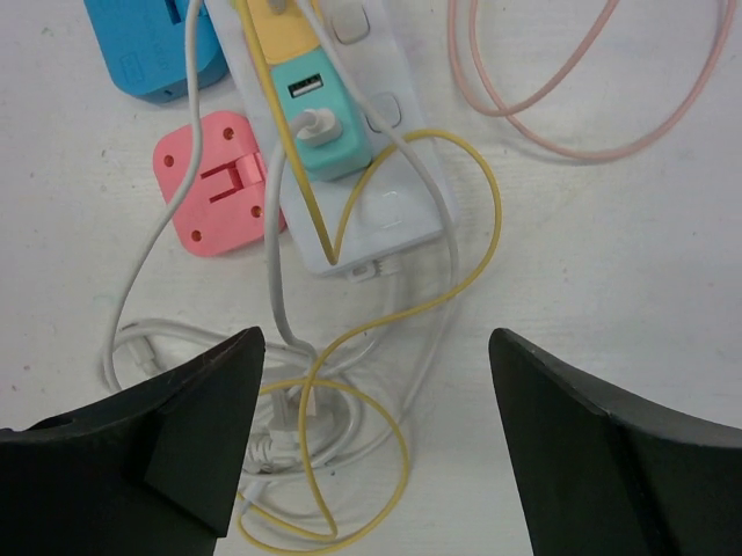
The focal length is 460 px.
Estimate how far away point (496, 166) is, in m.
0.232
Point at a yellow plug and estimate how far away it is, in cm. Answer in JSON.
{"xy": [286, 37], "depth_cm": 16.5}
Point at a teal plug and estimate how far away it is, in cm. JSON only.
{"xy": [307, 81], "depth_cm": 16.3}
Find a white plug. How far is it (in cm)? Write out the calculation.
Pixel: (326, 130)
Edges: (314, 148), (329, 109)
Size in the image = √((329 − 314)² + (148 − 109)²) = 42 px
True size ≈ 1.4 cm
Distance from the camera = focal length × true size / size in the image = 460 × 1.4 / 42 = 15.3 cm
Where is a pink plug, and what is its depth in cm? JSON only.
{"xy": [220, 219], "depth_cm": 22.8}
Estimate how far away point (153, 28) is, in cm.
21.6
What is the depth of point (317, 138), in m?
0.161
